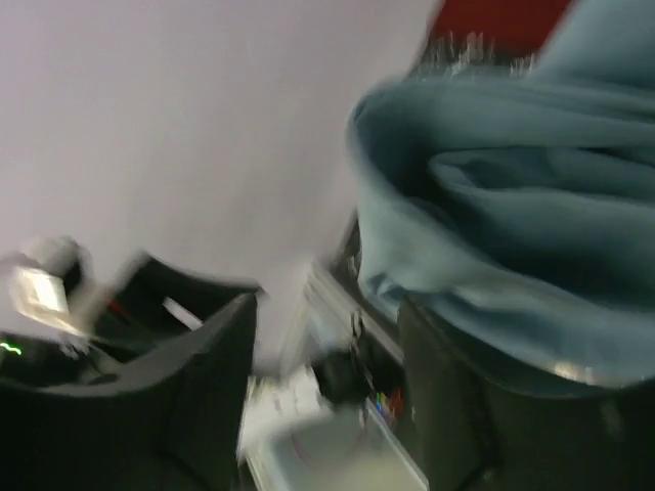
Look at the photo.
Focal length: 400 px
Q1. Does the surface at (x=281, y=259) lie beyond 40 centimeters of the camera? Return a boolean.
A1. True

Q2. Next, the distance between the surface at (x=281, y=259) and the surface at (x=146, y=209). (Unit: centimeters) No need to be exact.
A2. I get 28 centimeters.

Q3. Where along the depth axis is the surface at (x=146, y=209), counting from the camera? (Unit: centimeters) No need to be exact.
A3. Its depth is about 66 centimeters.

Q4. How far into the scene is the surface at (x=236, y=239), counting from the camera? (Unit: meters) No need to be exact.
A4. About 0.76 meters from the camera.

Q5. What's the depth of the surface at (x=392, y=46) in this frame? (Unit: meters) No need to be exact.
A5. It's 0.74 meters away.

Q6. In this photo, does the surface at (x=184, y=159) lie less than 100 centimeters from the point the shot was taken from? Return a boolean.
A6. True

